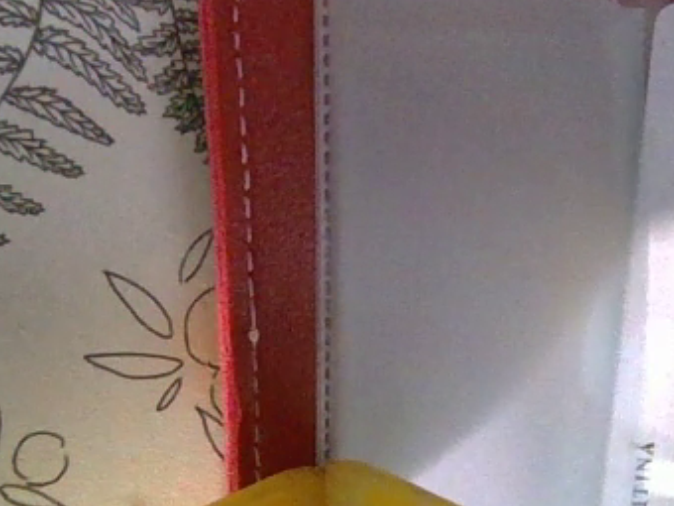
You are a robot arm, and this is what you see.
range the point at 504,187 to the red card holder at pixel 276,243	3.1 cm
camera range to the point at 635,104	10.6 cm
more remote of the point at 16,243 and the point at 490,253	the point at 490,253
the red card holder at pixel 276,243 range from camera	8.9 cm
